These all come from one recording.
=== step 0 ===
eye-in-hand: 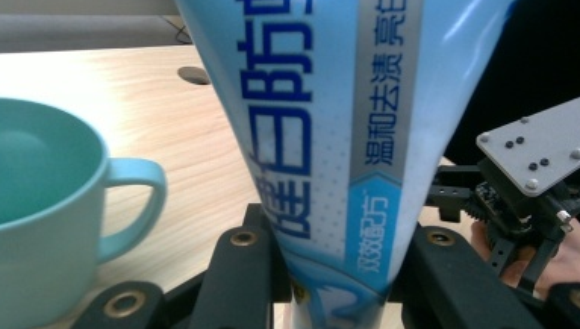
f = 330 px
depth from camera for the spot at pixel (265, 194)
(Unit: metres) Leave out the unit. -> 0.062
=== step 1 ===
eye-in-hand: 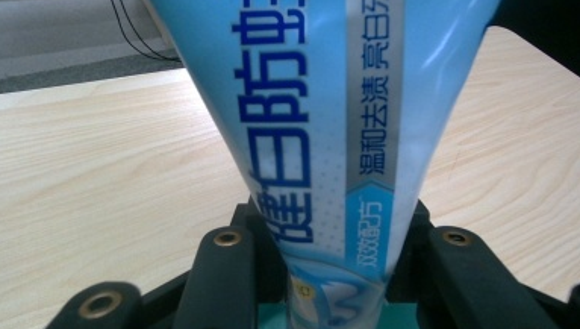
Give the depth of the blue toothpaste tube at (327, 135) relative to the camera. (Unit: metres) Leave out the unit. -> 0.054
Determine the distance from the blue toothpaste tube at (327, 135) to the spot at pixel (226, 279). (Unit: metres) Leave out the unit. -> 0.033
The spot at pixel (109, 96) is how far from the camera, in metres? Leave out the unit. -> 0.285
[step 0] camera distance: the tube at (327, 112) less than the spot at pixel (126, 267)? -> yes
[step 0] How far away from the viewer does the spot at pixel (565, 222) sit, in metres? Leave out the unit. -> 0.204
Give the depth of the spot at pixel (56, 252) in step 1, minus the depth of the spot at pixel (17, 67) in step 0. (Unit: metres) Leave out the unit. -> -0.140
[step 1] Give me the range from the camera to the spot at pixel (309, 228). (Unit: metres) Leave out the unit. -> 0.064
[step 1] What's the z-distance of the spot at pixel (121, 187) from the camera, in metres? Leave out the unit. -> 0.234
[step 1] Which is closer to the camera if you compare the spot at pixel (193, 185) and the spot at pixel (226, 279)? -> spot at pixel (226, 279)
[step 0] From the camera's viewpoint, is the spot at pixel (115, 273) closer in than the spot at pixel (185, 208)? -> yes
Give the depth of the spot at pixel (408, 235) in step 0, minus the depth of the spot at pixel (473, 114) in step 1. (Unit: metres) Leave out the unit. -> -0.290
